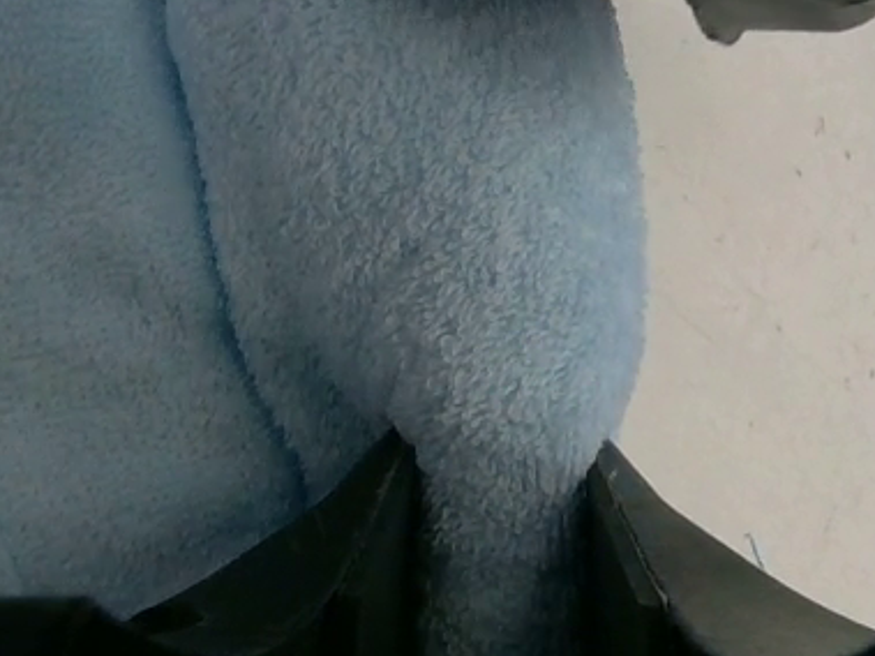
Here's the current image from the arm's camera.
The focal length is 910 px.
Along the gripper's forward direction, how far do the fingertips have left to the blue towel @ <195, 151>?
Still 1.3 in.
